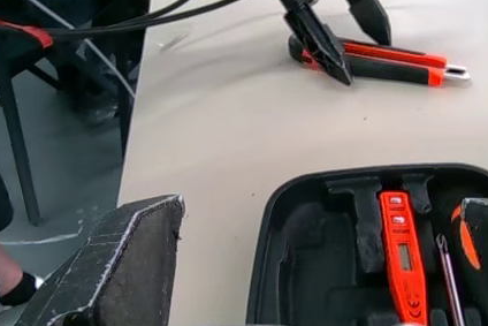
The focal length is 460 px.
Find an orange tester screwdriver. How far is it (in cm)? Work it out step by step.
Pixel: (402, 268)
Edge pixels: (385, 262), (421, 255)
Span in pixels = √((421 − 385)² + (262 − 255)²) = 37 px
Physical span ≈ 1.9 cm
Distance from the camera = focal length × physical span ÷ span in pixels = 460 × 1.9 ÷ 37 = 23.6 cm
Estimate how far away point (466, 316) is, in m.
0.217
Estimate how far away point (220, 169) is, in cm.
32.6
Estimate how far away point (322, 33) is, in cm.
36.9
